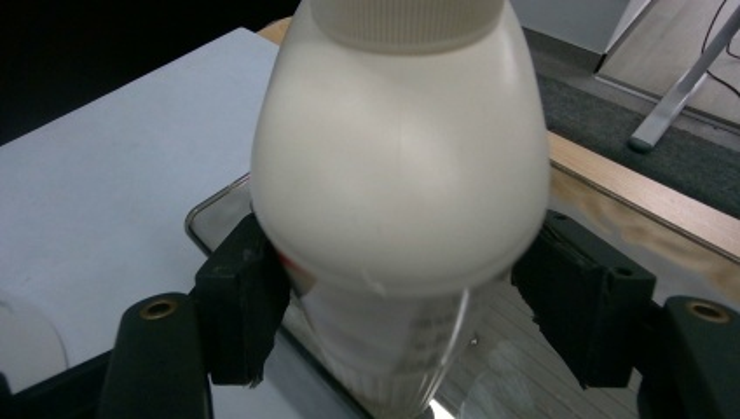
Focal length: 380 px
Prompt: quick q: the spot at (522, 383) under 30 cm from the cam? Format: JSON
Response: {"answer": true}

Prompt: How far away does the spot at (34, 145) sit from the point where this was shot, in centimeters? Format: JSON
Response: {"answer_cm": 32.6}

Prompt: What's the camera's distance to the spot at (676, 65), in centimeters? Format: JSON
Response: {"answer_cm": 143.9}

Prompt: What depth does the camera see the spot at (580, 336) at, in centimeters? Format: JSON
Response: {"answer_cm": 7.5}

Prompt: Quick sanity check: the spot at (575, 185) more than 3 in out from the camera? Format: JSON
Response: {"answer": true}

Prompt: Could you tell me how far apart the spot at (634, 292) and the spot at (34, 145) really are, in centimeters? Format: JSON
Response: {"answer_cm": 43.0}

